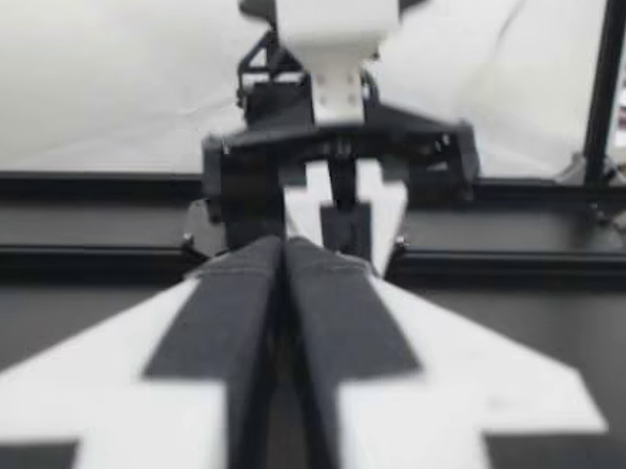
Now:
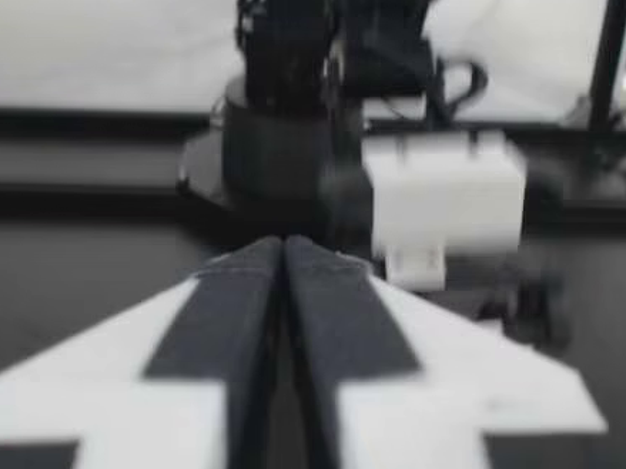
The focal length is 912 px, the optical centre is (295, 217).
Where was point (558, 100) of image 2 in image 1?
[553, 158]
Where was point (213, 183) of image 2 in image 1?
[217, 242]
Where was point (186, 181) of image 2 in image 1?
[190, 240]
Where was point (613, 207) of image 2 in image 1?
[609, 261]
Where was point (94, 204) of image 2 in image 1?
[100, 266]
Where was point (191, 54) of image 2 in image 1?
[194, 118]
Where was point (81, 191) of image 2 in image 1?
[87, 253]
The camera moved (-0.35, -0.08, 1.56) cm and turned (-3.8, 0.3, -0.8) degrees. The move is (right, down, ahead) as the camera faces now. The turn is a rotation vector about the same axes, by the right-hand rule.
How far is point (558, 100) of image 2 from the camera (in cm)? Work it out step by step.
Match in image 1: (553, 158)
Lens distortion: small
Corrected for the turn = (553, 158) rotated by (3.8, -0.3, 0.8) degrees = (551, 101)
Parallax in x = 551 - 558 = -7 px, too small to triangulate
Depth ~ 94.8 cm
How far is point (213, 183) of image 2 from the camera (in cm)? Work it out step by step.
Match in image 1: (217, 242)
Lens distortion: small
Corrected for the turn = (217, 242) rotated by (3.8, -0.3, 0.8) degrees = (212, 180)
Parallax in y = 180 - 183 = -3 px, too small to triangulate
Depth ~ 75.5 cm
